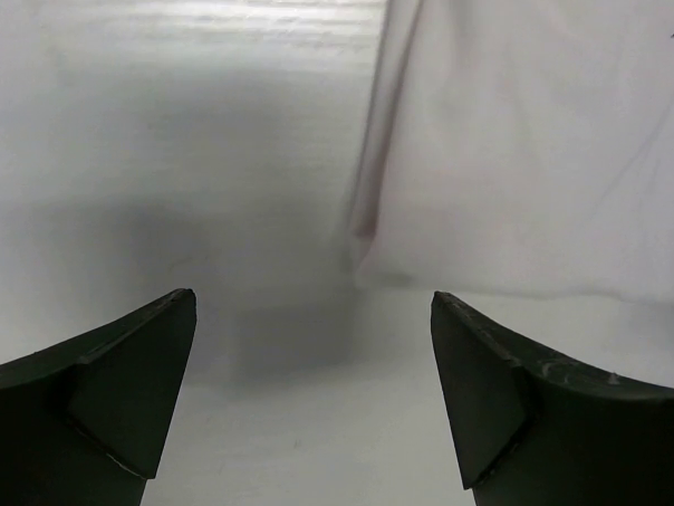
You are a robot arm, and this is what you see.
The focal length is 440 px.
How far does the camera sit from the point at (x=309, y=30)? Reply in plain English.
6.0 inches.

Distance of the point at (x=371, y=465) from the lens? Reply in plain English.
Around 9.7 inches.

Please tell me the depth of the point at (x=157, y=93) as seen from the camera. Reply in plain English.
Roughly 5.9 inches.

